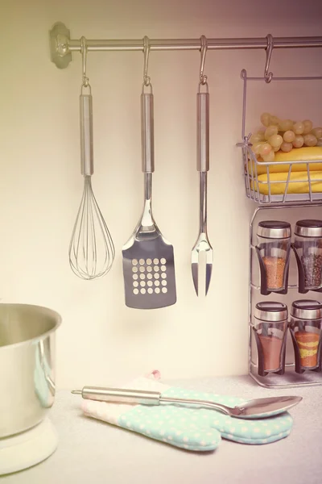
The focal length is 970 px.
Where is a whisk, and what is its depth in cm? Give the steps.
Pixel: (88, 211)
Opposite edges: (84, 39), (91, 277)
Size in pixels = sqrt((91 - 84)^2 + (277 - 39)^2) = 238 px
Actual size: about 34.9 cm
Distance from the camera = focal length * actual size / size in pixels = 970 * 34.9 / 238 = 142.2 cm
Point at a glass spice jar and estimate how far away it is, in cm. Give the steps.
Pixel: (270, 335)
Opposite edges: (270, 301), (270, 372)
Size in pixels = 372 - 301 = 71 px
Actual size: about 10.4 cm
Distance from the camera = focal length * actual size / size in pixels = 970 * 10.4 / 71 = 142.1 cm
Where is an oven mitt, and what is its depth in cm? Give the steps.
Pixel: (187, 419)
Opposite edges: (82, 405), (288, 432)
Size in pixels = sqrt((288 - 82)^2 + (432 - 405)^2) = 208 px
Actual size: about 27.5 cm
Distance from the camera = focal length * actual size / size in pixels = 970 * 27.5 / 208 = 128.2 cm
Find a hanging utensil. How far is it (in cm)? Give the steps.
Pixel: (146, 233)
Opposite edges: (144, 37), (149, 308)
Size in pixels = sqrt((149 - 144)^2 + (308 - 37)^2) = 271 px
Actual size: about 39.3 cm
Distance from the camera = focal length * actual size / size in pixels = 970 * 39.3 / 271 = 140.7 cm
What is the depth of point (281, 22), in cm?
141.7
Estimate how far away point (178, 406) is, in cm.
133.3
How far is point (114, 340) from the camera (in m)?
1.463
